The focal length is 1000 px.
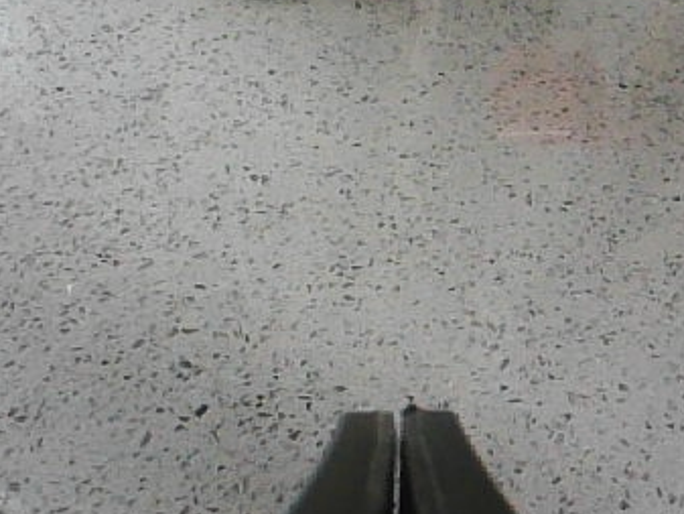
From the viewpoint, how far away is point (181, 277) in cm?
27.8

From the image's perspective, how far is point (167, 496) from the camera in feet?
0.78

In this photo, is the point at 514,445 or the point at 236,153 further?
the point at 236,153

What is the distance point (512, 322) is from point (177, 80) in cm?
13.7

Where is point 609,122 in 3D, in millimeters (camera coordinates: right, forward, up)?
(90, 331, 45)

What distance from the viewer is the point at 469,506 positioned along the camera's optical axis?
9.0 cm

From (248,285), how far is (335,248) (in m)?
0.03

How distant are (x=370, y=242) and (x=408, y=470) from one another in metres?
0.19

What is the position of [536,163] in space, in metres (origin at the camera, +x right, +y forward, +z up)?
(0.062, 0.316, 0.030)

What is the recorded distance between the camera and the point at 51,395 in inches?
9.98

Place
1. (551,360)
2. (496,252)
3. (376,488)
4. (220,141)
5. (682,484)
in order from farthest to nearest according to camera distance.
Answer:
(220,141) > (496,252) > (551,360) > (682,484) > (376,488)

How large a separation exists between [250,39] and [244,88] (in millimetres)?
25

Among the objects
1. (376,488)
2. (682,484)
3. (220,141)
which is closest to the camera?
(376,488)

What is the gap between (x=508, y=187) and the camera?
308 mm

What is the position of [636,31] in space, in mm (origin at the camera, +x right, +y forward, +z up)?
(109, 365, 83)

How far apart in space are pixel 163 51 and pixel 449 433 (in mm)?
256

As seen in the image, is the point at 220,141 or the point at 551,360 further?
the point at 220,141

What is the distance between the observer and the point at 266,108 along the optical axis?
323 mm

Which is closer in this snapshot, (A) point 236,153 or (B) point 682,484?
(B) point 682,484

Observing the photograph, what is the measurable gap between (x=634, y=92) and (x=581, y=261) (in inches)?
3.32

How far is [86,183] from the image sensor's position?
29.8 centimetres

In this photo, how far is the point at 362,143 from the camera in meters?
0.32

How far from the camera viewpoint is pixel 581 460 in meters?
0.25
